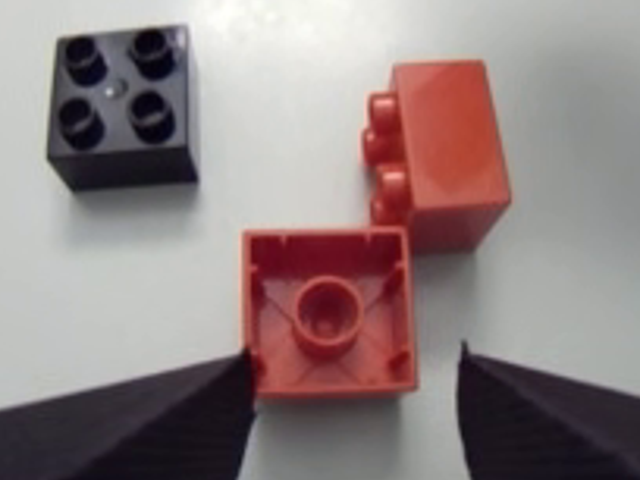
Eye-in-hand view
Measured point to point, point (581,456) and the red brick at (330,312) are 76 millimetres apart.
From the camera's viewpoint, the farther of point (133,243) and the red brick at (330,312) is point (133,243).
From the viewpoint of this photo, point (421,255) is 158 millimetres away.
